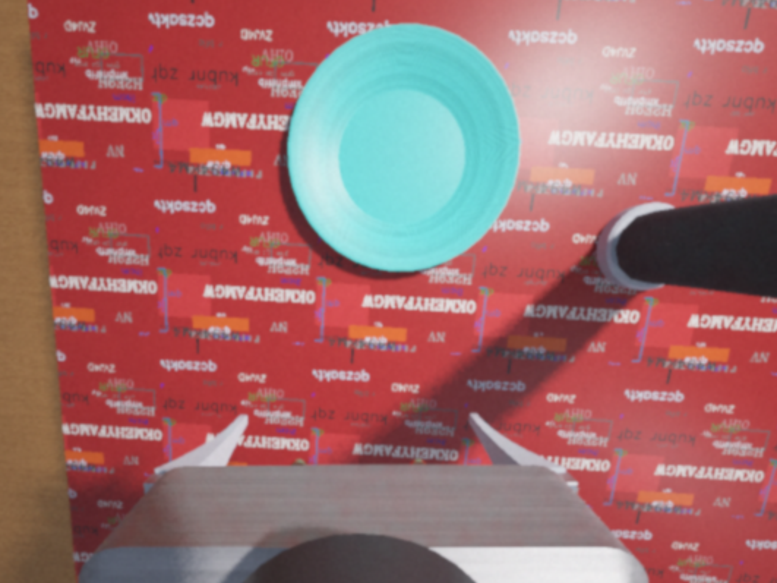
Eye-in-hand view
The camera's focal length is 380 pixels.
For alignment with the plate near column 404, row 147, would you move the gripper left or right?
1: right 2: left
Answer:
1: right
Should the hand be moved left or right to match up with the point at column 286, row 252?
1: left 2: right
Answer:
1: left
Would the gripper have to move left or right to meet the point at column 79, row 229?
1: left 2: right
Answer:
1: left
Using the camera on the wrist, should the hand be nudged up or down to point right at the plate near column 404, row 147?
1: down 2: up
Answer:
2: up
